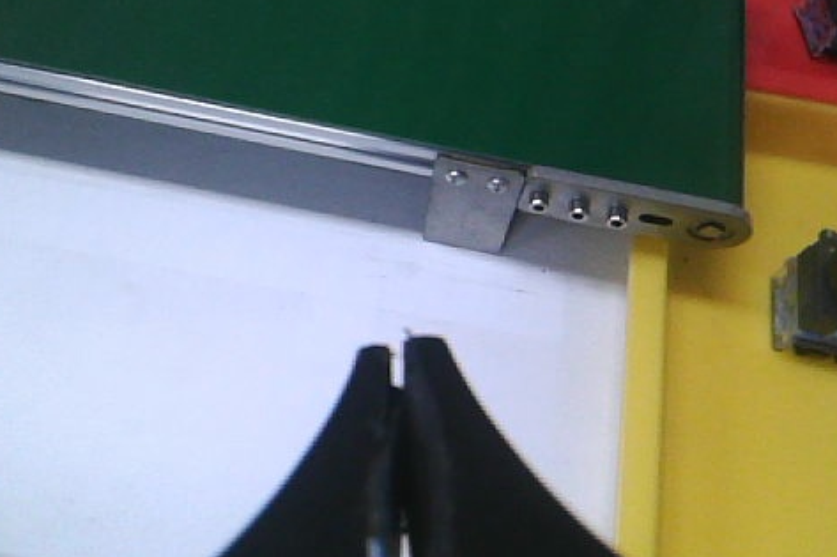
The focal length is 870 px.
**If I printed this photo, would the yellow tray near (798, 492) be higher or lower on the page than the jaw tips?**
lower

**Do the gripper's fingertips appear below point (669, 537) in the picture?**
no

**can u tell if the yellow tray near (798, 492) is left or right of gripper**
right

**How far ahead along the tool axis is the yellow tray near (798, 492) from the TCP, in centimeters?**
16.7

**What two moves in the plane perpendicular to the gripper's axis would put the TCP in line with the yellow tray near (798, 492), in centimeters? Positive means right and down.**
[14.6, 15.5]

